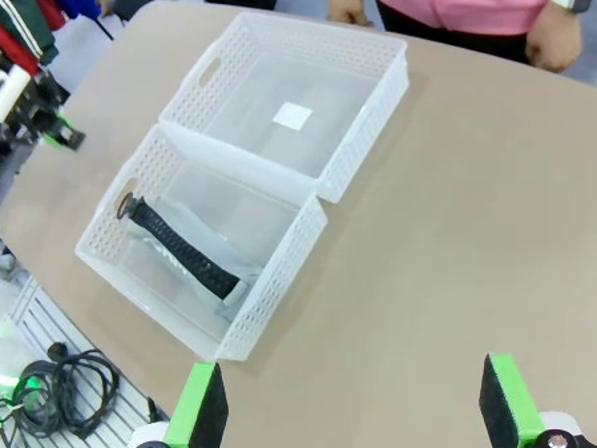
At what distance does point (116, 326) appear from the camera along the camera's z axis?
2.079 ft

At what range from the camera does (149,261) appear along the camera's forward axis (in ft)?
2.145

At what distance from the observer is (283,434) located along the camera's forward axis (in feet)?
1.592

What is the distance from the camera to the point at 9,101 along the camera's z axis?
574 millimetres

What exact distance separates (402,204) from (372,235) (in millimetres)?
50

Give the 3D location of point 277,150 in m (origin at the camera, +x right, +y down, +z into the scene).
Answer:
(-0.029, -0.098, 0.646)

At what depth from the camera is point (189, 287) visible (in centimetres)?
61.0

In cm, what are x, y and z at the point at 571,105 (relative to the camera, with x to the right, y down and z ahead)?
(32.6, -14.6, 50.7)

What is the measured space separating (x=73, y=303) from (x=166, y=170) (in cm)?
25.1

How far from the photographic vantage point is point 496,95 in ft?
1.808

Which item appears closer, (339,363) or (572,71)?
(339,363)

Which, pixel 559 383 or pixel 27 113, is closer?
pixel 559 383

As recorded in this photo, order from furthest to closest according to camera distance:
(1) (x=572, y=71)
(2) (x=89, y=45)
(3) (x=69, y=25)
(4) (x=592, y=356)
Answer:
1. (3) (x=69, y=25)
2. (2) (x=89, y=45)
3. (1) (x=572, y=71)
4. (4) (x=592, y=356)

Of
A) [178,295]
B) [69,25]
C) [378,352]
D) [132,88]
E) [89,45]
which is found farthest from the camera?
[69,25]

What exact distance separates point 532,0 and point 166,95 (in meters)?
0.613

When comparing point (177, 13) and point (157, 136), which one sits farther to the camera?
point (177, 13)

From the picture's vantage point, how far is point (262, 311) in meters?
0.520

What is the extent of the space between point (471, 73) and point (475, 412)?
1.360 feet

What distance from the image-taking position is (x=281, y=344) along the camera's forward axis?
529mm

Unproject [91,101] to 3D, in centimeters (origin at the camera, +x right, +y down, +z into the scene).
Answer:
(-42.0, -24.4, 89.4)

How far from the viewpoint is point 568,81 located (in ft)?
1.704

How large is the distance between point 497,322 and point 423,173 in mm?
194

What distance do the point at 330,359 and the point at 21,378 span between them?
669 mm
